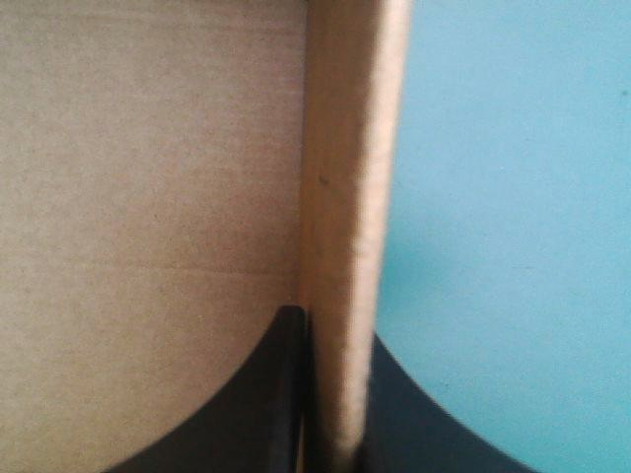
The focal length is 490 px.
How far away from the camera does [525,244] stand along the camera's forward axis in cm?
17.1

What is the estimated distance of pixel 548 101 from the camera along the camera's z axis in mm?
165

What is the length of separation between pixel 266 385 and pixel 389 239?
96 mm

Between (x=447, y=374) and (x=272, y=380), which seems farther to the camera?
(x=447, y=374)

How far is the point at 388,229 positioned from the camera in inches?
6.68

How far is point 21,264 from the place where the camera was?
16.9 centimetres

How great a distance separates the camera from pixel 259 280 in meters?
0.167

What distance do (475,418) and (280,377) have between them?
0.122 m

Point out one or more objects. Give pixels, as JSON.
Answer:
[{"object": "upright board", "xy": [351, 176]}]

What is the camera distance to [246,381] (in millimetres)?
84

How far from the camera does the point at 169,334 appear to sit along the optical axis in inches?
6.79

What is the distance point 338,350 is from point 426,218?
0.317 feet

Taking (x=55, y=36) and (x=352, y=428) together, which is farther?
(x=55, y=36)

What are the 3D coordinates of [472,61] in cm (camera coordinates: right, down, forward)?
(5.3, -5.1, 16.4)

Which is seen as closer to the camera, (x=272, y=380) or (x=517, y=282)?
(x=272, y=380)

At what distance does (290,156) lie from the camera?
0.524 ft

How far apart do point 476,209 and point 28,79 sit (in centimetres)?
15.5

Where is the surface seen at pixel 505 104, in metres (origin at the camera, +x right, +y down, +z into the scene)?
(0.064, -0.037, 0.165)
